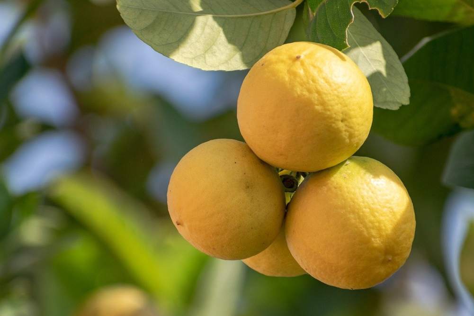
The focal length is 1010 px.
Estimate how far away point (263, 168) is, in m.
0.516
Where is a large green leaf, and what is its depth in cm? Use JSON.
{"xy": [446, 90], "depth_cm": 62.7}
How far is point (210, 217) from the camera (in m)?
0.501
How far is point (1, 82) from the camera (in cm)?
82.5
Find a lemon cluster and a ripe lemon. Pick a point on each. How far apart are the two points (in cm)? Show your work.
Lemon cluster: at (302, 144), depth ≈ 48.9 cm
Ripe lemon: at (305, 107), depth ≈ 48.4 cm
Difference in the image plane ≈ 1.8 cm
Depth difference = 48.9 - 48.4 = 0.5 cm
Distance = √(difference in the image plane² + depth difference²) = √(1.8² + 0.5²) = 1.9 cm
